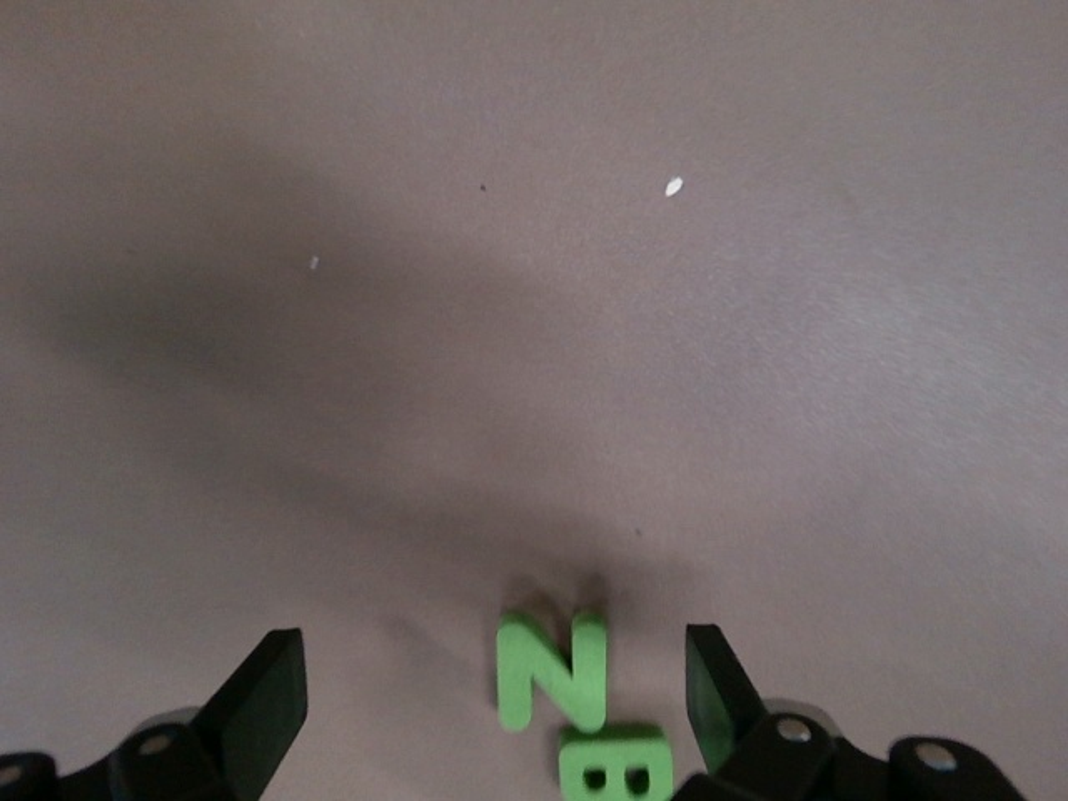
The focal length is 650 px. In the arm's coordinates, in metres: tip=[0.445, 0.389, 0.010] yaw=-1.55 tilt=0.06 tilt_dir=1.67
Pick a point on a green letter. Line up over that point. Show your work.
Green letter: pixel (528, 658)
Spot straight below the gripper: (498, 625)
Offset right in the picture ~ 0.008 m
Offset up in the picture ~ -0.009 m
Picture right, in the arm's axes = (cos(yaw), sin(yaw)) = (cos(-1.55), sin(-1.55)) = (0.021, -1.000)
Picture up, in the arm's axes = (-sin(yaw), cos(yaw)) = (1.000, 0.021)
Move = offset right * picture right + offset up * picture up = 0.008 * (0.021, -1.000) + (-0.009) * (1.000, 0.021) = (-0.009, -0.008) m
Goal = tip + move = (0.445, 0.389) + (-0.009, -0.008) = (0.436, 0.381) m
Length of the move = sqrt((-0.009)**2 + (-0.008)**2) = 0.012 m
Lined up before the move (within 0.02 m)? 0.012 < 0.02, so yes
